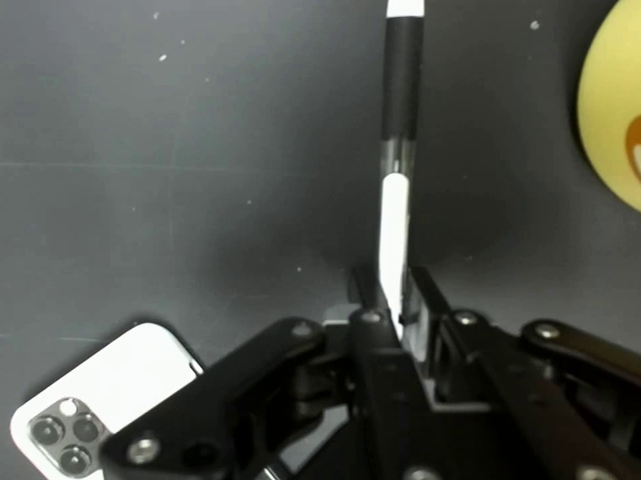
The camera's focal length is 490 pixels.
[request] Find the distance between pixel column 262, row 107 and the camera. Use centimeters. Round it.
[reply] 16 cm
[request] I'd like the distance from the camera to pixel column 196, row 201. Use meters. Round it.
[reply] 0.17 m
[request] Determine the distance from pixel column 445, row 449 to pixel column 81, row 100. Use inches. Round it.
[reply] 6 in
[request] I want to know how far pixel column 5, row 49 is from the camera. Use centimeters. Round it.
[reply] 16 cm
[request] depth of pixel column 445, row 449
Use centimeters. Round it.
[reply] 8 cm
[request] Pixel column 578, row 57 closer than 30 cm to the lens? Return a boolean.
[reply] true
